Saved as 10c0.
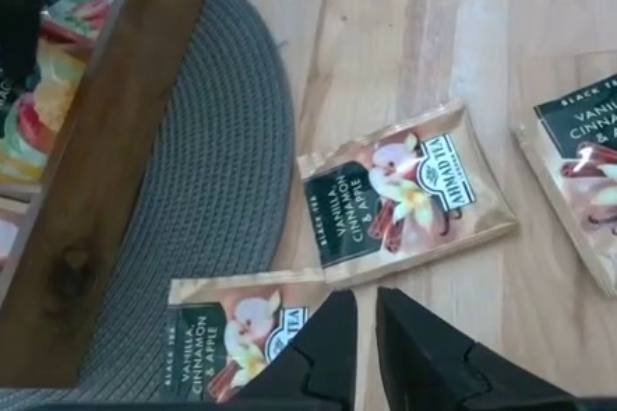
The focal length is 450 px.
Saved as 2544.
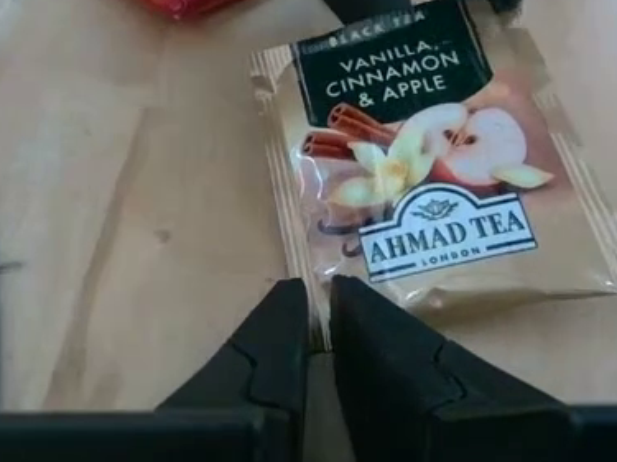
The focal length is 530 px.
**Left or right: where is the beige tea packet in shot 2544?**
Right.

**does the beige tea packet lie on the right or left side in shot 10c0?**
Right.

